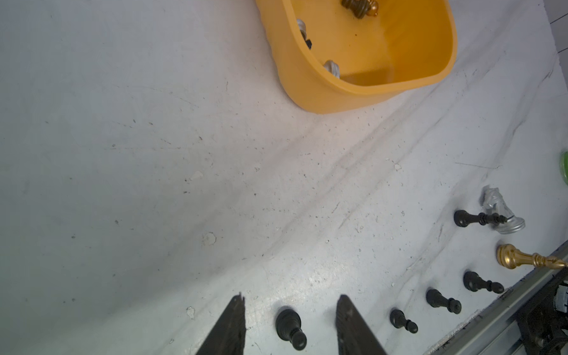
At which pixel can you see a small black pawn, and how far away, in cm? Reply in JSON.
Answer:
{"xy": [290, 327], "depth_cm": 16.2}

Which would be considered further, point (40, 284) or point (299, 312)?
point (299, 312)

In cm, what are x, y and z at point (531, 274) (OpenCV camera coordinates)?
(34.8, 12.9, 30.0)

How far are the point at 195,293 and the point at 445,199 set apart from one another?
0.927 ft

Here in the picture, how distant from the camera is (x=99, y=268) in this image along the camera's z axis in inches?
5.44

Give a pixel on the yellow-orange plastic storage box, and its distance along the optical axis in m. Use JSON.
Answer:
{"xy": [316, 89], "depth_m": 0.158}

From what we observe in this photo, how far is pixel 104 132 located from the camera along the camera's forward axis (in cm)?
14.8

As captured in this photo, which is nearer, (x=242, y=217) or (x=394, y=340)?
(x=242, y=217)

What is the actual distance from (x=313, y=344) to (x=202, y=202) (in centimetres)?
14.7

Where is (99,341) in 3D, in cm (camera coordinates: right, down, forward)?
(-11.7, 9.7, 13.4)

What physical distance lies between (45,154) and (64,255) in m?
0.061

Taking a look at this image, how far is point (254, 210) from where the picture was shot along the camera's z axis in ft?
0.582

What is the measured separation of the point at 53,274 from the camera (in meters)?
0.130

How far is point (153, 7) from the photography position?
0.553 feet

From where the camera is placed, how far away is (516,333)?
275 millimetres

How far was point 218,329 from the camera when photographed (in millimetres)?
72

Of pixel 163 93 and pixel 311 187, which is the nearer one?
pixel 163 93

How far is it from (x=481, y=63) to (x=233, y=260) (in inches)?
16.41

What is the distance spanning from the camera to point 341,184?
209mm
